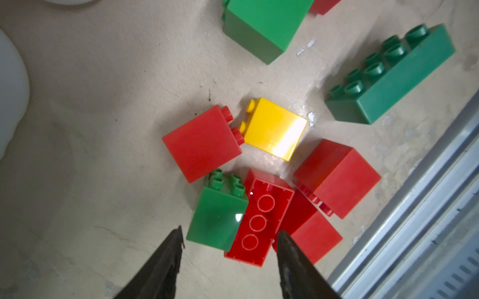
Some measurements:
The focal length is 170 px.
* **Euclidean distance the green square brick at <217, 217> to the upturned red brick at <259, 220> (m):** 0.04
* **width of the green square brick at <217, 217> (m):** 0.03
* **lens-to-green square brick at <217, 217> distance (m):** 0.12
